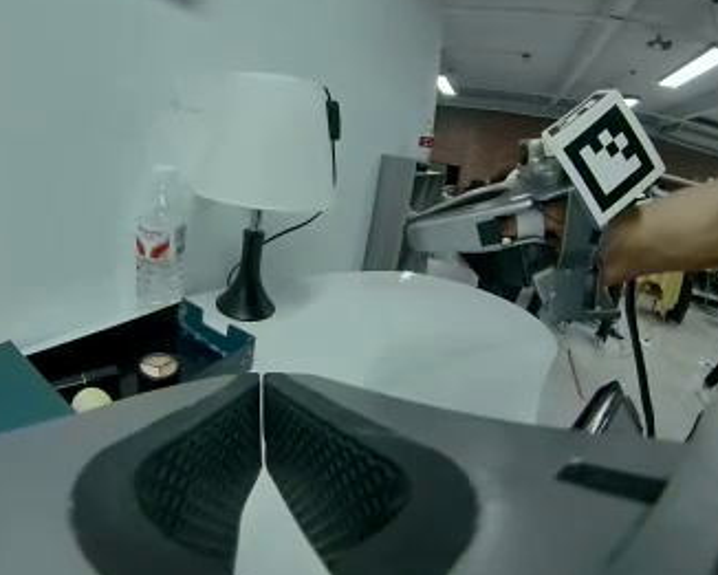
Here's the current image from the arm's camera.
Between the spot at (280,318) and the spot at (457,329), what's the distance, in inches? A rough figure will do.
13 inches
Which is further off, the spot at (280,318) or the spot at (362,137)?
the spot at (362,137)
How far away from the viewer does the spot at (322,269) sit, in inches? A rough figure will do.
40 inches
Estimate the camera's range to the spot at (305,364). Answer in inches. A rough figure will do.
17 inches
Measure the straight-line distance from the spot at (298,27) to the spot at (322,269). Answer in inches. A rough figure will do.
26 inches
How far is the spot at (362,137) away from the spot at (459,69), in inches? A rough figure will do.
164 inches
